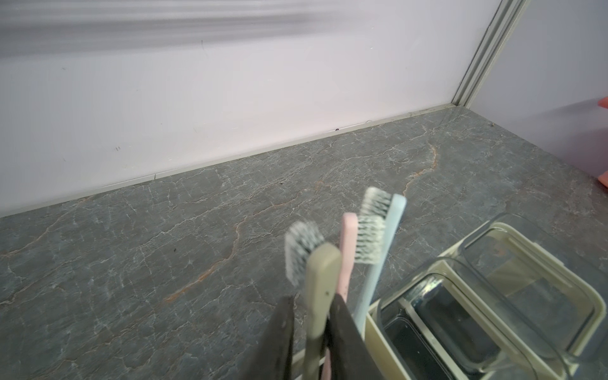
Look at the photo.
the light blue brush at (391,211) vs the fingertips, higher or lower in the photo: higher
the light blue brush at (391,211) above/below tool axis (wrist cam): up: 1.6 inches
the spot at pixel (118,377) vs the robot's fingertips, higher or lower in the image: lower
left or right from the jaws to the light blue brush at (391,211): right
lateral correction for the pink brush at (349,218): right: 0.6 inches
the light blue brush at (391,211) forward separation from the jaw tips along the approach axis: 0.4 inches
